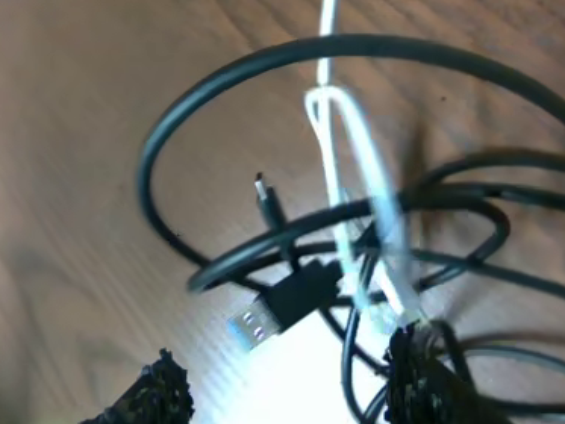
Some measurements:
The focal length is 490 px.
Input: Which is farther from the spot the photo was taken from, point (509,415) or point (146,346)? Answer in a sentence.
Output: Looking at point (509,415) and point (146,346), the one further back is point (146,346).
Input: Measure point (509,415) to point (411,129), straight line. [m] Answer in a sentence.
Output: The straight-line distance between point (509,415) and point (411,129) is 0.128 meters.
Input: Find the distance between point (129,32) and the camera. [m] Answer in a sentence.
Output: The image puts point (129,32) at a depth of 0.292 meters.
Input: Does point (411,129) fall at a range of less than 0.5 meters from the camera? Reply YES or NO.
Output: YES.
